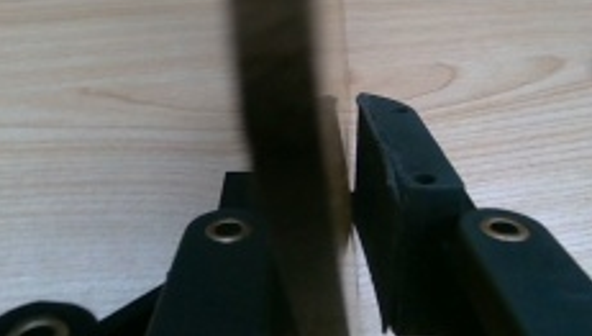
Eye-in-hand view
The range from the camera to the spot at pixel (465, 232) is 75 millimetres.
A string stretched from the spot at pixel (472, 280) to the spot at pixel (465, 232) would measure 7 millimetres.
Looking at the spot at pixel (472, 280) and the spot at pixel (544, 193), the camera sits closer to the spot at pixel (472, 280).
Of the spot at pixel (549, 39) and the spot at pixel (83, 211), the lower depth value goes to the spot at pixel (83, 211).
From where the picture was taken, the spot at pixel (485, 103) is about 209 millimetres away.
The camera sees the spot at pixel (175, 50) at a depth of 203 millimetres.
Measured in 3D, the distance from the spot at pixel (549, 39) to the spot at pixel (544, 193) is 84 millimetres.
